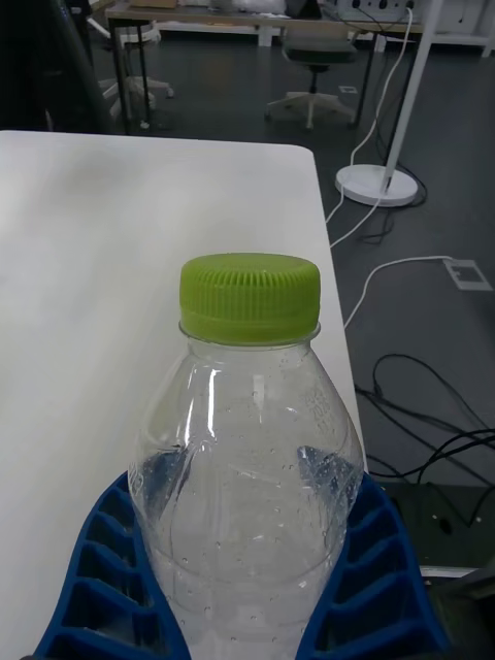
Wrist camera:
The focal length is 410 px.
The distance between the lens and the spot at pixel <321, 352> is 0.37 m.
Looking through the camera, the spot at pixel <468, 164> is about 2.56 m away.
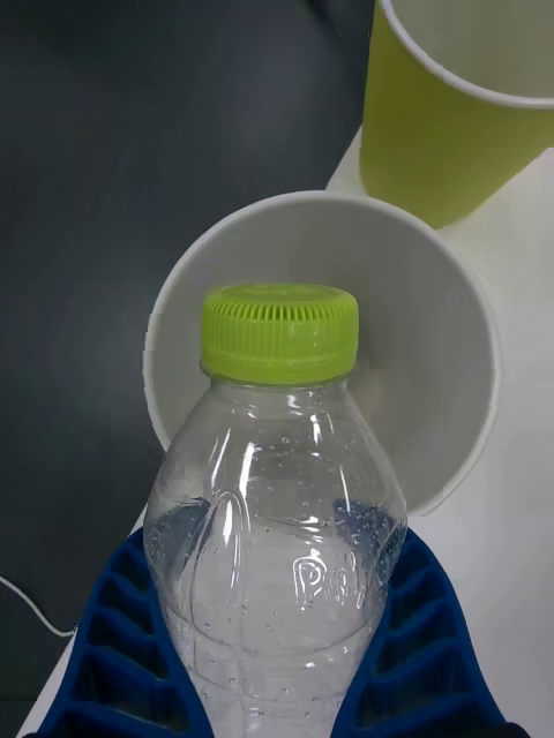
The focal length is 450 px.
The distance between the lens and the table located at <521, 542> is 0.46 m.
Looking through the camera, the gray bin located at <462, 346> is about 0.29 m away.
